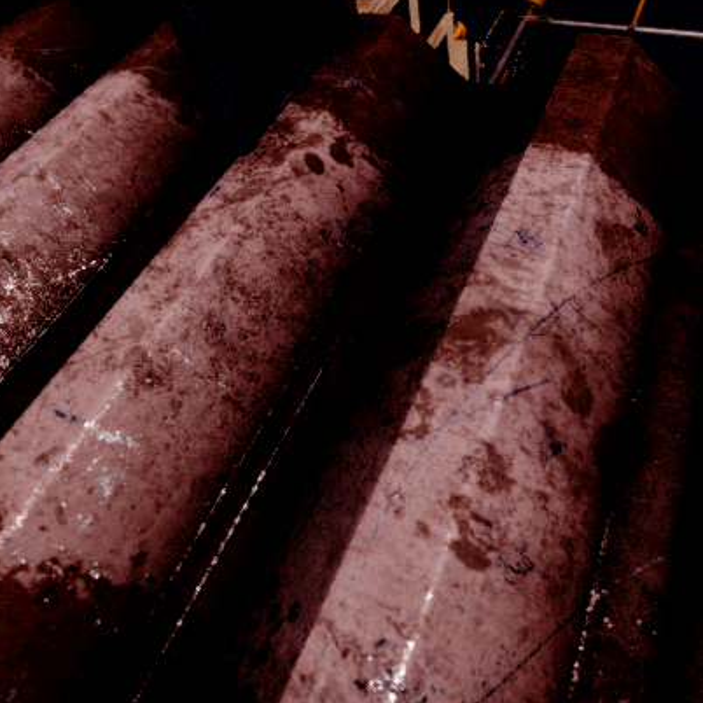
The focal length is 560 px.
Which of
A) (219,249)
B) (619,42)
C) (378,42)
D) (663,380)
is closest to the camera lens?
(663,380)

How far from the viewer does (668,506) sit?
28.8 inches

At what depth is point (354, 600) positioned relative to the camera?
0.61 m

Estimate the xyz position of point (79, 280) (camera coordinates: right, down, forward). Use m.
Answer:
(-0.53, -0.15, 1.12)

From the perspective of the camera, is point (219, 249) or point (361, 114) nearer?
point (219, 249)

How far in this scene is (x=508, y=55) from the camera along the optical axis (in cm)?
171

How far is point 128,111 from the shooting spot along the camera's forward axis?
1218 mm

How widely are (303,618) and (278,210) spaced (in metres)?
0.63

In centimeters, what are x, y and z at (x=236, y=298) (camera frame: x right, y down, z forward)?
(-18, -9, 91)

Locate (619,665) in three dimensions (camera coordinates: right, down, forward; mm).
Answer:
(305, 349, 663)

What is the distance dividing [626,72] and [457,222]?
45 cm

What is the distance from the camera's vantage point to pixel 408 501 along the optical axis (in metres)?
0.65

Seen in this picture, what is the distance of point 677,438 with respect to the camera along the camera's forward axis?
30.3 inches

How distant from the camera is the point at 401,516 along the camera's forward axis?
65cm

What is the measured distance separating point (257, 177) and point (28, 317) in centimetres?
51

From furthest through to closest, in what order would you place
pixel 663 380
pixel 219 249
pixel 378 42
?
pixel 378 42, pixel 219 249, pixel 663 380

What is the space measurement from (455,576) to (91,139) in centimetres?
111

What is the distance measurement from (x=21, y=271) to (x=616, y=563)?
1101mm

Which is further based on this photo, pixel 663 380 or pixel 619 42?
pixel 619 42

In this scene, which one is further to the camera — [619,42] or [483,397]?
[619,42]

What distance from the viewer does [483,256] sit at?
0.81 m

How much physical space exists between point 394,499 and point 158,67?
3.76 feet

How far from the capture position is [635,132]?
948 millimetres
